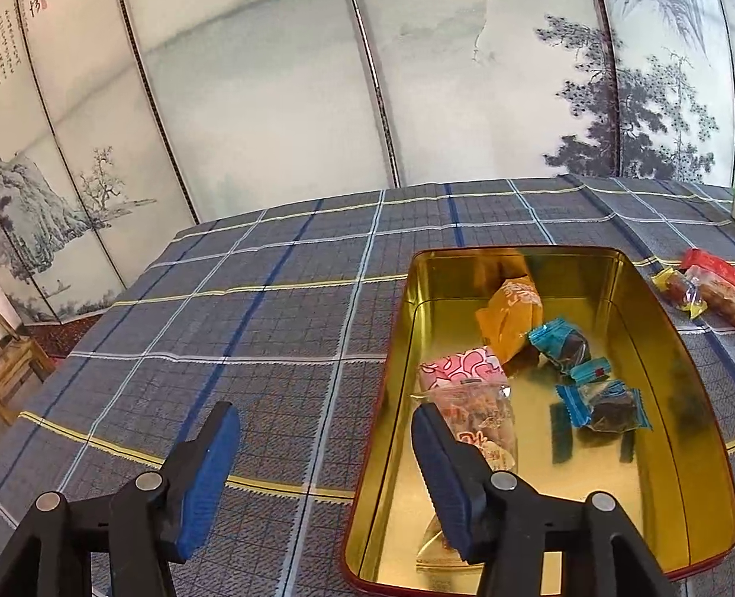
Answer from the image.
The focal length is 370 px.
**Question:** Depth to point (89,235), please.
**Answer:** 956 millimetres.

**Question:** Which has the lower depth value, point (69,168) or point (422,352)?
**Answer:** Point (422,352).

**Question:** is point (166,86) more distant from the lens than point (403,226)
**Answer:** Yes.

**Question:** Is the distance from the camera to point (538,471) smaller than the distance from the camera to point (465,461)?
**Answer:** No.

